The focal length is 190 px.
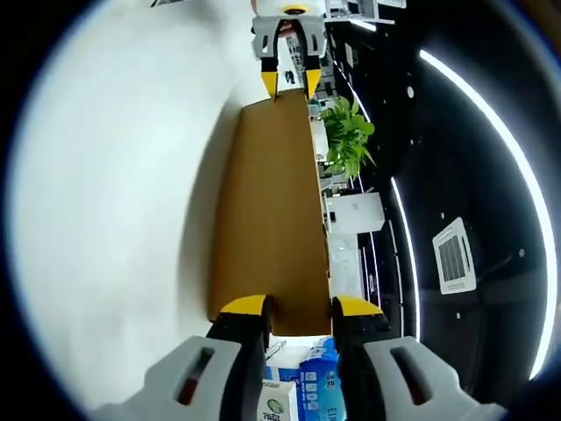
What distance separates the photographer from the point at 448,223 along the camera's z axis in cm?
208.0

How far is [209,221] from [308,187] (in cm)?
9.7

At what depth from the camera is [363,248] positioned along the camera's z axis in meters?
5.940

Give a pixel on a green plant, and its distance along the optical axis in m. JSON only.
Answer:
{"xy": [348, 133], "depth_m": 0.679}

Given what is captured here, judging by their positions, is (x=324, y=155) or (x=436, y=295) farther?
(x=436, y=295)

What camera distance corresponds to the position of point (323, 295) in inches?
4.36

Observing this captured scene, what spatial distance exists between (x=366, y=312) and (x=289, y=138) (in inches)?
6.51

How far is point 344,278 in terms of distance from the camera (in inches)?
43.23

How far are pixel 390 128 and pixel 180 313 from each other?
14.983 feet

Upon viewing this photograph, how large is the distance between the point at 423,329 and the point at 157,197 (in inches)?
172.80

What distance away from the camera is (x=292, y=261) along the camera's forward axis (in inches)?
4.96

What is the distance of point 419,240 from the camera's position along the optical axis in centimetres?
305.4

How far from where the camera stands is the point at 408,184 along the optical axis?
3334mm

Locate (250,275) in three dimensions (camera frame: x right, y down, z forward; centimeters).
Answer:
(-3.4, 4.7, 13.1)

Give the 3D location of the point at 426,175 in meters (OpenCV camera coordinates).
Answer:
(2.264, -0.661, 2.575)

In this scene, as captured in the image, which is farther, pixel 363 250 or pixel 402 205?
pixel 363 250

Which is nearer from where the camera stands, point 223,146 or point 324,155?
point 223,146

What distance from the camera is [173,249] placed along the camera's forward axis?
0.363ft
